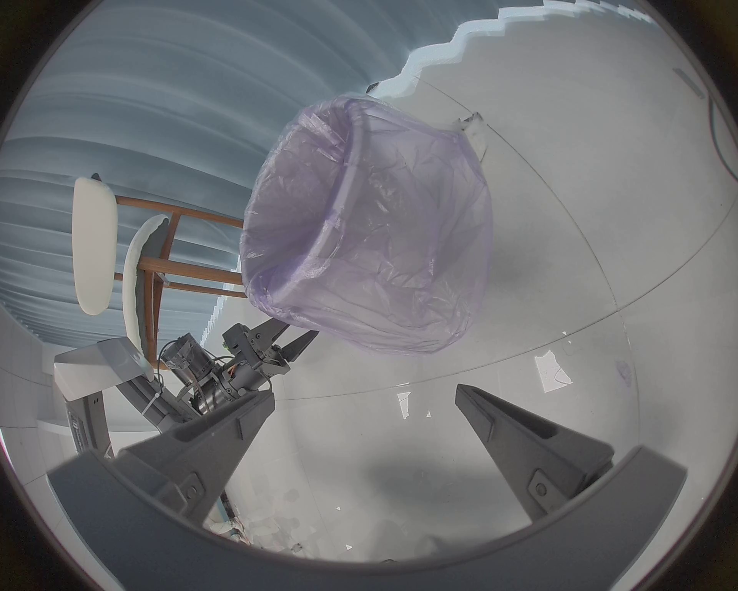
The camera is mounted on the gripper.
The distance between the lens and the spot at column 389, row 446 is 0.320 m.
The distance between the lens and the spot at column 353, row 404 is 0.391 m.
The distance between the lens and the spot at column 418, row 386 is 0.305 m.
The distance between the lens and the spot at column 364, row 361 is 0.386 m.
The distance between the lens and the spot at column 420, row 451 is 0.280 m.
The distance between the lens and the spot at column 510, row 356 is 0.222 m.
